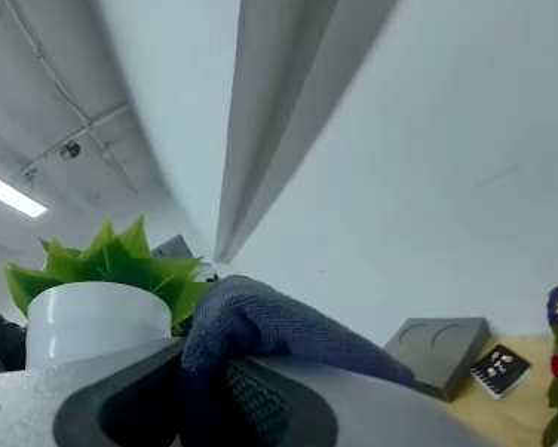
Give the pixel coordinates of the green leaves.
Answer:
[113,251]

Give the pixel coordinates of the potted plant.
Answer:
[101, 297]

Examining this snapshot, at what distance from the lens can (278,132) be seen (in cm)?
67.0

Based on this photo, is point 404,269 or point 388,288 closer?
point 404,269

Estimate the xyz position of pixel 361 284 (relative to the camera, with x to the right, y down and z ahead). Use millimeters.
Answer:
(281, 198, 761)

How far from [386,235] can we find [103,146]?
2585 mm

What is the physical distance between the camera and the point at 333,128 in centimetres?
51.0

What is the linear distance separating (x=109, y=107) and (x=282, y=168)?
6.534 feet

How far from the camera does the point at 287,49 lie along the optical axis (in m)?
0.433

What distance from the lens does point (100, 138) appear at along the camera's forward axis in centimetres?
173.0

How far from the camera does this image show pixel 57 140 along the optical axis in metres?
1.382

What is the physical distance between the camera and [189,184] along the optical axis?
140.1 centimetres

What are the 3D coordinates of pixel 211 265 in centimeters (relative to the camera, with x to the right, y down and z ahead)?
(-95.7, 61.1, 311.0)

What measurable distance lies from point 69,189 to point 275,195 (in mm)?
2834

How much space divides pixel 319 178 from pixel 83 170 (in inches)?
111.06

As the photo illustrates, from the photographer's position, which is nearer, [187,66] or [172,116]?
[187,66]

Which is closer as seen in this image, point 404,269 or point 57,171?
point 404,269

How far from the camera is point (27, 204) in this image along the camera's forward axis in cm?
130.1

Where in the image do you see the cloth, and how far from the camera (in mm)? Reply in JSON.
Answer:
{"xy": [287, 327], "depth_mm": 93}

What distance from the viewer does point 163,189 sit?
309.3 cm
